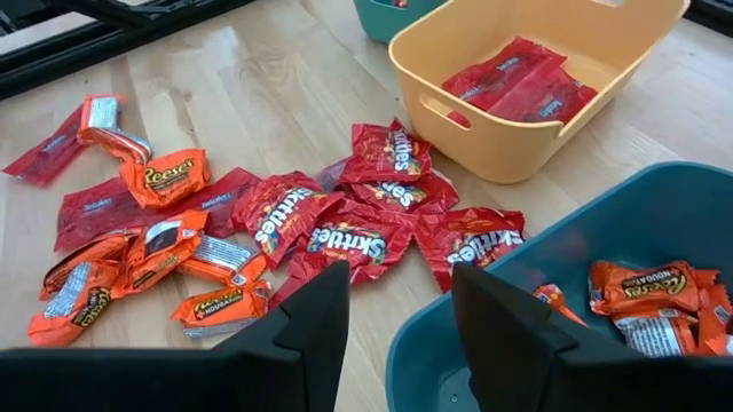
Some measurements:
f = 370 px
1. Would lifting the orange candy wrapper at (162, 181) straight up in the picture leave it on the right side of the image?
no
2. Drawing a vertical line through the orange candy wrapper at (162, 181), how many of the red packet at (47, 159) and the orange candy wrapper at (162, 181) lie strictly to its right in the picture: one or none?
none
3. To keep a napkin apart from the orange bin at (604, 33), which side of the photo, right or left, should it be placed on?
left
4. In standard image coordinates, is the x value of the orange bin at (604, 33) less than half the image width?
no
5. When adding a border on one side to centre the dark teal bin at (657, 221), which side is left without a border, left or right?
left
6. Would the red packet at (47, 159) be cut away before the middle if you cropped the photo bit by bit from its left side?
yes
